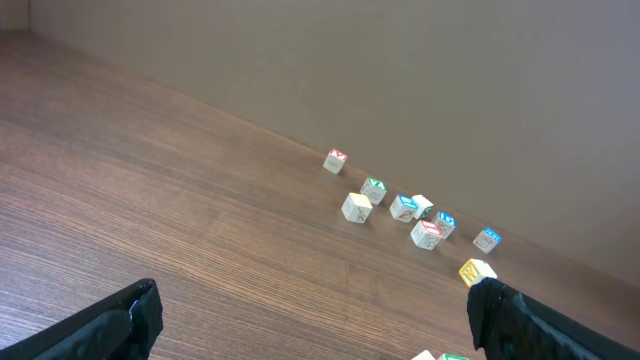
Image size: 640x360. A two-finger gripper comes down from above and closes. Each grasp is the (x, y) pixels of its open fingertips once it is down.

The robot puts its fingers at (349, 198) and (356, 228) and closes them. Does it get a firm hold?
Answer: Yes

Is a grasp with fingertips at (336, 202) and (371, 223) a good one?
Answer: Yes

